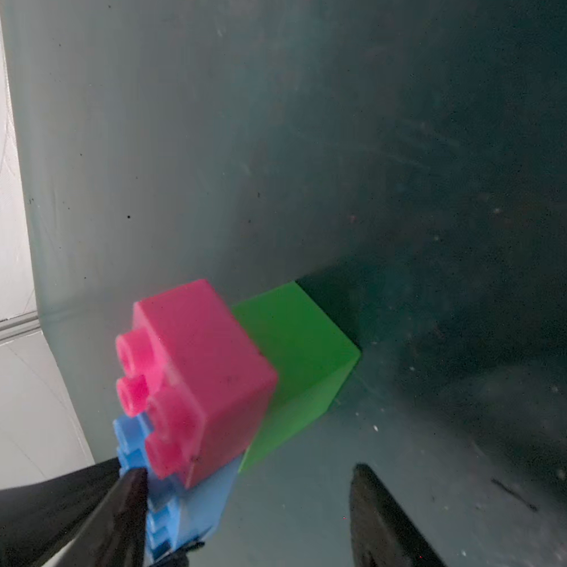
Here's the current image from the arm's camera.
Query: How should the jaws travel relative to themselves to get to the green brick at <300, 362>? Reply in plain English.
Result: Approximately 16 millimetres right, 18 millimetres up and 24 millimetres forward.
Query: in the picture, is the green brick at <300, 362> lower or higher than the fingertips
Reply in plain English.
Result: The green brick at <300, 362> is higher in the picture.
